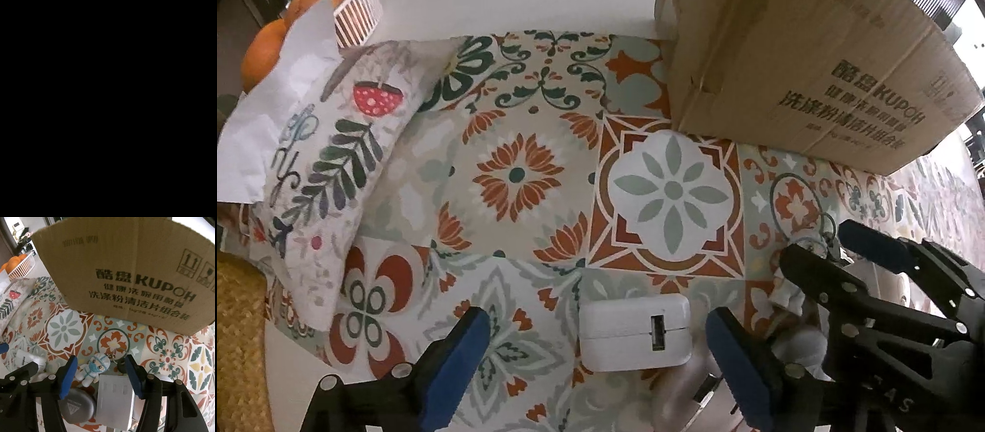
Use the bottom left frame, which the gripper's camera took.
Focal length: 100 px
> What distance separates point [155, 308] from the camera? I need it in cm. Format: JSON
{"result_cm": 11.3}
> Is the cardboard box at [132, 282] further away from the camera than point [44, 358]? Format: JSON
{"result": false}
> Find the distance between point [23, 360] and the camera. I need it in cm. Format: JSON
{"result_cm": 10.3}
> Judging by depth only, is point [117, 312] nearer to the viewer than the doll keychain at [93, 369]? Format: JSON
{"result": false}
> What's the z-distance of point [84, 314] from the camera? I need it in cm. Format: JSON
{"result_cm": 17.9}
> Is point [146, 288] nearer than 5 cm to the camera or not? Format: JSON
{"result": false}
